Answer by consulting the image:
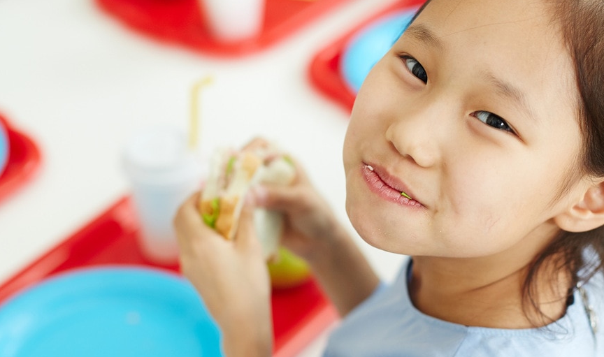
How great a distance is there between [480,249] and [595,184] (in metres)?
0.09

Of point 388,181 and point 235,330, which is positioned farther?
point 235,330

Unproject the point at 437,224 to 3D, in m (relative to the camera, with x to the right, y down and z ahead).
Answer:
(0.09, 0.03, 0.68)

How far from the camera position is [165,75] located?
1325 millimetres

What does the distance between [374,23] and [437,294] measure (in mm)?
666

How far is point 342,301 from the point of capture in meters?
0.95

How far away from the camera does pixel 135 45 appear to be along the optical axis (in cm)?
138

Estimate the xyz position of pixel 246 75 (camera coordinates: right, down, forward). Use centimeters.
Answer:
(-7, -13, 132)

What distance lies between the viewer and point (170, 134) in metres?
1.05

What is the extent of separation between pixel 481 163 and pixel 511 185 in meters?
0.03

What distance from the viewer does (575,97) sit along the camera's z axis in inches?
25.6

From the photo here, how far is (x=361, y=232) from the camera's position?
698 millimetres

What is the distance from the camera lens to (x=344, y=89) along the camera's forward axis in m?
1.26

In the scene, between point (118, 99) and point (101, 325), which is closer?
point (101, 325)

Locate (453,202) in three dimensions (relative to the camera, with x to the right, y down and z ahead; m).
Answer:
(0.10, 0.02, 0.67)

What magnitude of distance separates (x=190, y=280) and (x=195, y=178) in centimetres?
18

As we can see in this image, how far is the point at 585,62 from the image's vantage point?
2.10ft

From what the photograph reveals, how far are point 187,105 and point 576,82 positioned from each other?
699mm

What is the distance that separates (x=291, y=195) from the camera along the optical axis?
0.91m

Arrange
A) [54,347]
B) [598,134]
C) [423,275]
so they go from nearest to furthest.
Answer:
[598,134]
[423,275]
[54,347]

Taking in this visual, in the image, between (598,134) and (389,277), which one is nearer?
(598,134)

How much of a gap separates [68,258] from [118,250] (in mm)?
55

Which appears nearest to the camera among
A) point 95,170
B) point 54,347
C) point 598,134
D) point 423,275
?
point 598,134
